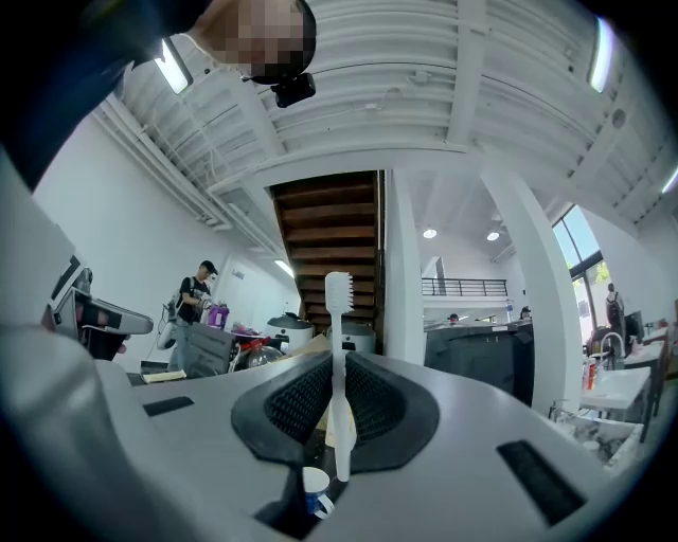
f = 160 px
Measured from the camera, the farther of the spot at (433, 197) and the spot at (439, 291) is the spot at (439, 291).
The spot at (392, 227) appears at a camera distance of 143 cm.
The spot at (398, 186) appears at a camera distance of 116 cm.
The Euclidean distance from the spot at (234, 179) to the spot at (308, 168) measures 82 cm.
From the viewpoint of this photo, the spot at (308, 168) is 133 cm away.
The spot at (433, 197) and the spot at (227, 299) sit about 504 cm from each other.
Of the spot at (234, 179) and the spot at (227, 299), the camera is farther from the spot at (227, 299).
